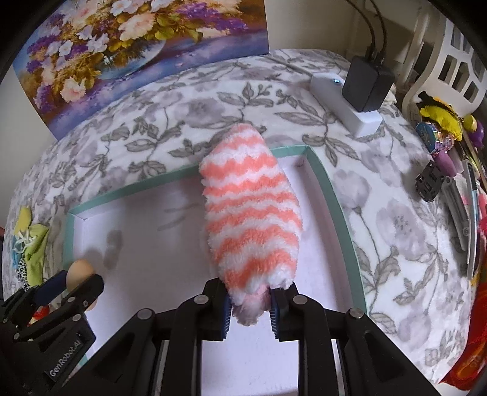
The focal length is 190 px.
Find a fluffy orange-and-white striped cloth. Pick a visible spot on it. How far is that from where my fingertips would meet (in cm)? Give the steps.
Where the fingertips would meet: at (248, 266), depth ≈ 12.9 cm
Fluffy orange-and-white striped cloth: at (254, 223), depth ≈ 10.7 cm
Forward = object depth − fingertip depth = 10.7 − 12.9 = -2.2 cm
Right of the fingertips ≈ 0.3 cm
Down from the fingertips ≈ -3.1 cm
Total distance = √(forward² + right² + down²) = √((-2.2)² + 0.3² + (-3.1)²) = 3.8 cm
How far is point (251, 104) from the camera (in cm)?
22.0
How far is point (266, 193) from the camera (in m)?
0.125
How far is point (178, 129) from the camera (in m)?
0.216
